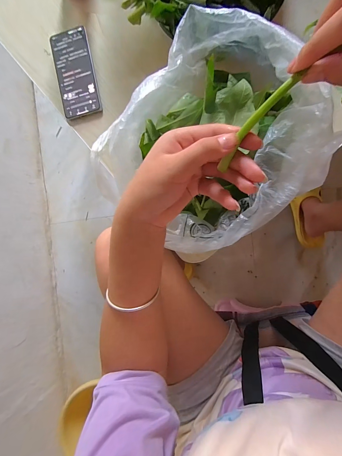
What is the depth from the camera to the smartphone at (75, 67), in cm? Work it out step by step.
Edges: (67, 30), (84, 116)
Physical size parallel to the image plane ≈ 16.7 cm
Apparent size = √((84 − 67)² + (116 − 30)²) = 88 px
Focal length ≈ 230 px
Depth = focal length × physical size ÷ apparent size = 230 × 16.7 ÷ 88 = 43.6 cm
